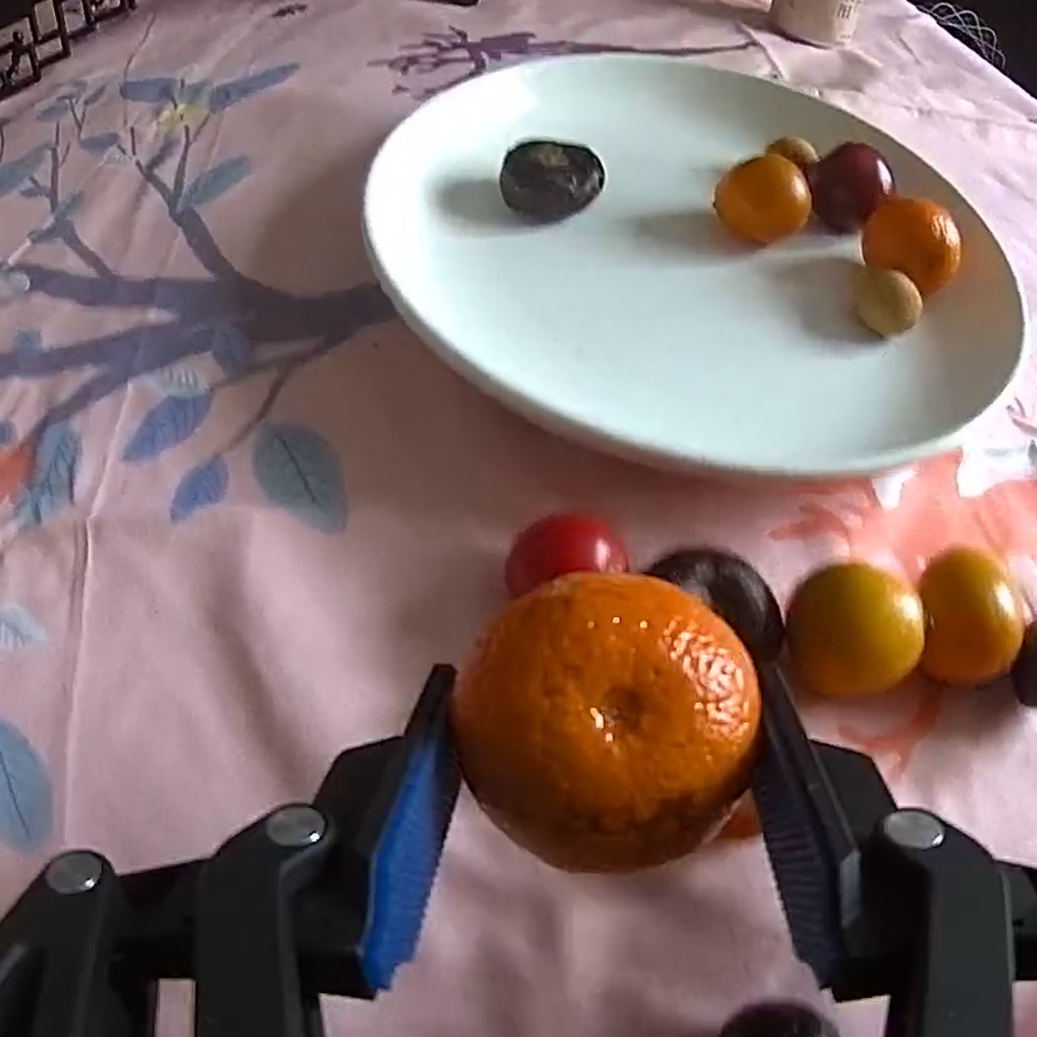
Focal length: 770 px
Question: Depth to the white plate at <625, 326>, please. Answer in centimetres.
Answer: 26.2 centimetres

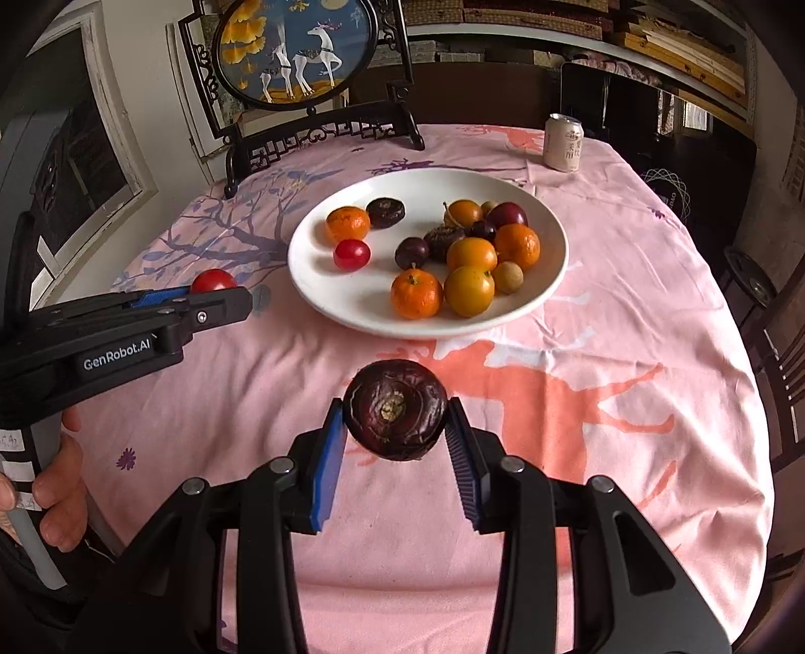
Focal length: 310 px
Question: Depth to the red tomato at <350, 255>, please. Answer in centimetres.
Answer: 26.0 centimetres

